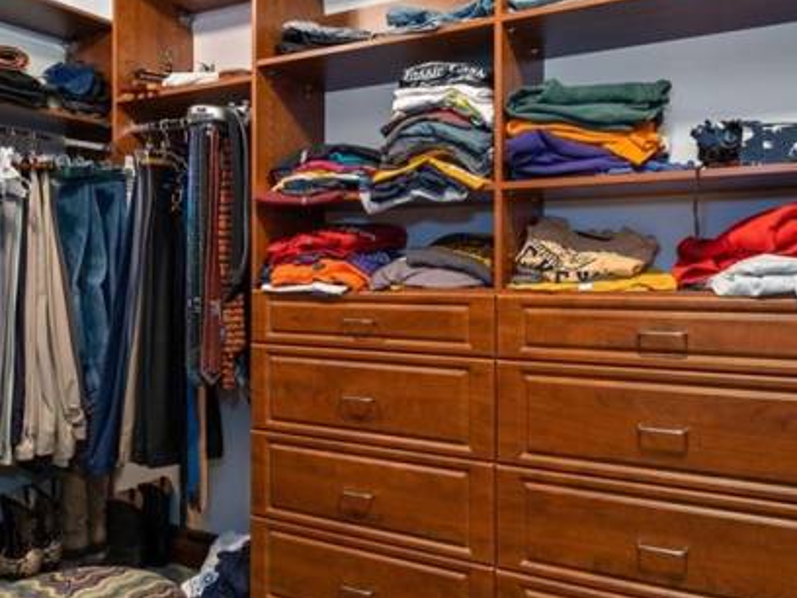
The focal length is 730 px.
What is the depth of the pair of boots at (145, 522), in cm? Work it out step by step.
Endpoints: (144, 483), (144, 567)
Actual size ≈ 32.1 cm
Size in pixels = 567 - 483 = 84 px
Distance from the camera = focal length · actual size / size in pixels = 730 · 32.1 / 84 = 279.0 cm
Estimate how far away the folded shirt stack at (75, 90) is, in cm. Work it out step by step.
Endpoints: (44, 86), (109, 86)
Actual size ≈ 24.5 cm
Size in pixels = 109 - 44 = 65 px
Distance from the camera = focal length · actual size / size in pixels = 730 · 24.5 / 65 = 275.2 cm
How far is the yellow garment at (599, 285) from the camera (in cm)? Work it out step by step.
Endpoints: (509, 283), (677, 281)
Actual size ≈ 38.9 cm
Size in pixels = √((677 - 509)² + (283 - 281)²) = 168 px
Distance from the camera = focal length · actual size / size in pixels = 730 · 38.9 / 168 = 169.0 cm
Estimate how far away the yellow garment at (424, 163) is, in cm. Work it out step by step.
Endpoints: (374, 171), (492, 182)
Actual size ≈ 30.7 cm
Size in pixels = √((492 - 374)² + (182 - 171)²) = 119 px
Distance from the camera = focal length · actual size / size in pixels = 730 · 30.7 / 119 = 188.3 cm
